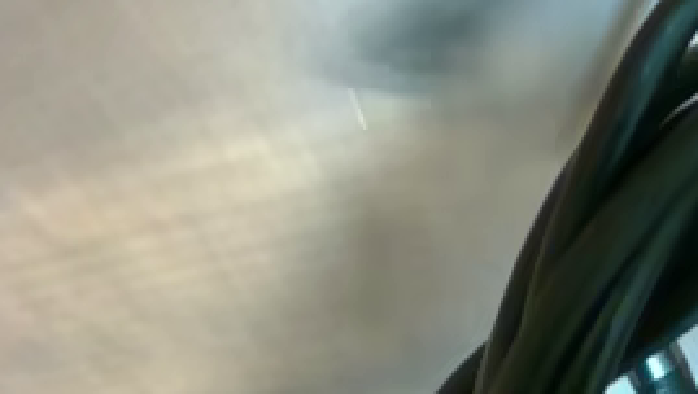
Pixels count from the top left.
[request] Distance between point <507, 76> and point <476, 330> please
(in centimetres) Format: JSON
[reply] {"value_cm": 7.1}
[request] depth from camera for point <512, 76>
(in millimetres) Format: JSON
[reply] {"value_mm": 219}
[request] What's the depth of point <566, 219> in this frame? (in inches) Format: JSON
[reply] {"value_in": 3.5}
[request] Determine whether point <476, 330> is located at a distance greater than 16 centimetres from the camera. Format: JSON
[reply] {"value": true}
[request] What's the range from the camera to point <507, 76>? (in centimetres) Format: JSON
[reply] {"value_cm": 22.0}
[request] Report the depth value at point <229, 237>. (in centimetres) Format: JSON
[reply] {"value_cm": 24.5}
